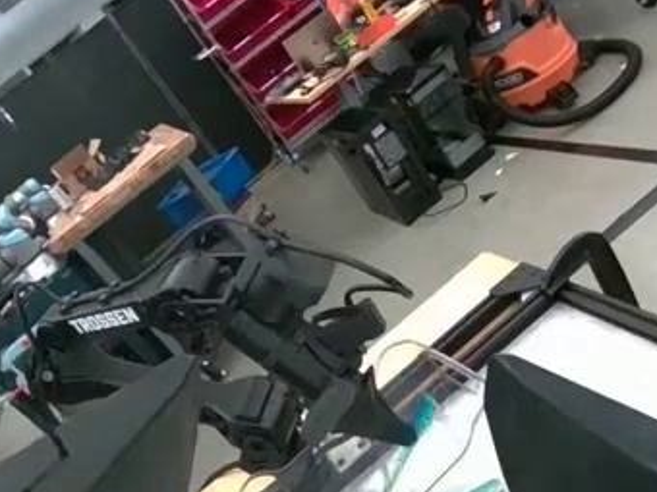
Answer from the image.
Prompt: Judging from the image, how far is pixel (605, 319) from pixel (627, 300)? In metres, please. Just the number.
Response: 0.10

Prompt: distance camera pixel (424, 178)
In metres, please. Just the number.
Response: 3.06

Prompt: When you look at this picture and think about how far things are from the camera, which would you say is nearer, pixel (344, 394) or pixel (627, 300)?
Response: pixel (344, 394)

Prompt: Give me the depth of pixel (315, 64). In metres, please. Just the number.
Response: 3.30

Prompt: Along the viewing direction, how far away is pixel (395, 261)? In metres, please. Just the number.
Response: 2.84

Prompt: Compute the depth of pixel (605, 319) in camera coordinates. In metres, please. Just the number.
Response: 0.69

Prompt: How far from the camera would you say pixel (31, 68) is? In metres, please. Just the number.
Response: 4.09

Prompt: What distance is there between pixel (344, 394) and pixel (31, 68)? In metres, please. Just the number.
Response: 4.31

